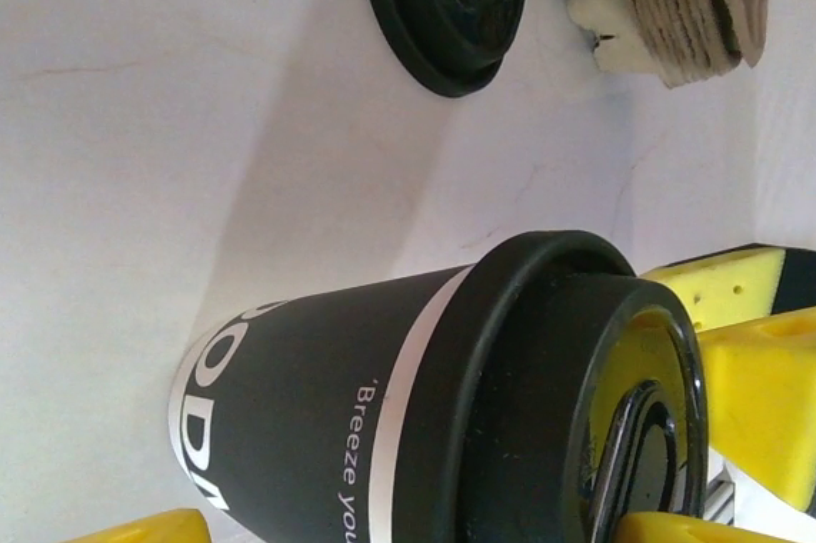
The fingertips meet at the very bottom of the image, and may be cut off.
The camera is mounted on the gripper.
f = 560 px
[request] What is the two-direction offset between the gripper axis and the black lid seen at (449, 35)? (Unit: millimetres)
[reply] 14 millimetres right, 80 millimetres up
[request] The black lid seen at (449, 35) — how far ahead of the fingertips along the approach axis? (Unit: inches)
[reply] Approx. 6.9 inches
